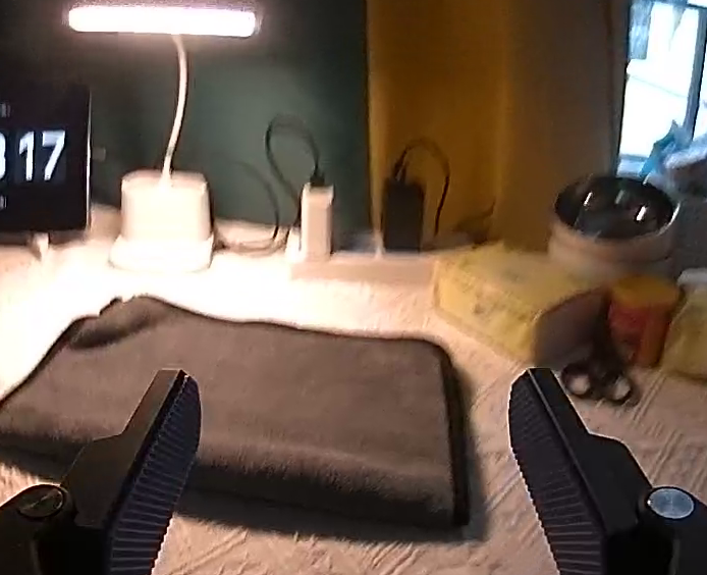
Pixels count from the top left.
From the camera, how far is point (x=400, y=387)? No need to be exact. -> Approx. 45 cm.
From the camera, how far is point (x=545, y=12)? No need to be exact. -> Approx. 53 cm.
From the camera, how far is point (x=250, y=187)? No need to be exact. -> Approx. 67 cm.
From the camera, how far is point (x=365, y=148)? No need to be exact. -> Approx. 66 cm.
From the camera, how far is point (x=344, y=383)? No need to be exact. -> Approx. 45 cm.
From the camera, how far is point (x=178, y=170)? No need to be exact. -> Approx. 66 cm.
